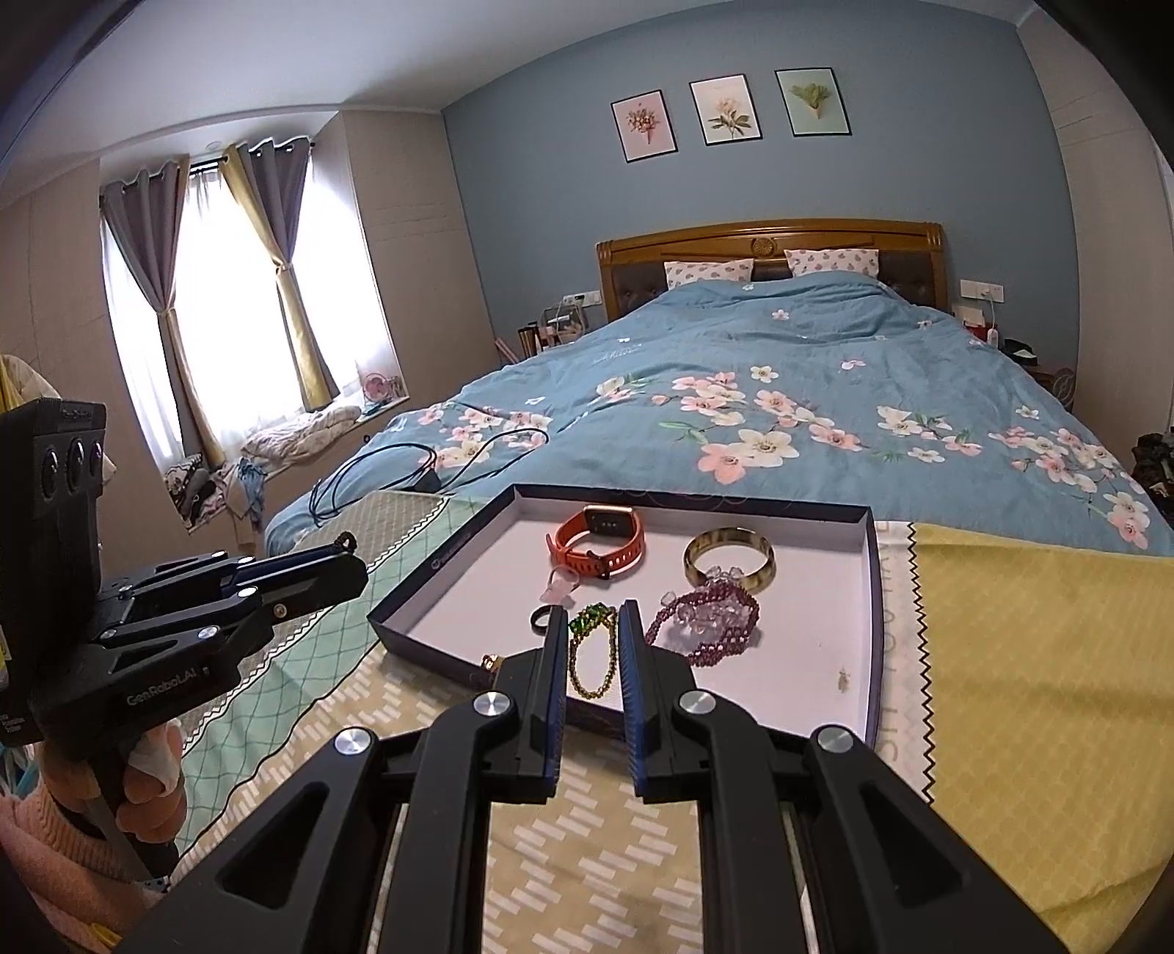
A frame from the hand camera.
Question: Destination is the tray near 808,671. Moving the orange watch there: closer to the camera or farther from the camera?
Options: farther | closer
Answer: closer

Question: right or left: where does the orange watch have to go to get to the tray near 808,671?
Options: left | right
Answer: right

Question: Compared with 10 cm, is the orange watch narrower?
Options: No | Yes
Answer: Yes

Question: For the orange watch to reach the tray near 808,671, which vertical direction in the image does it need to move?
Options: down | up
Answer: down

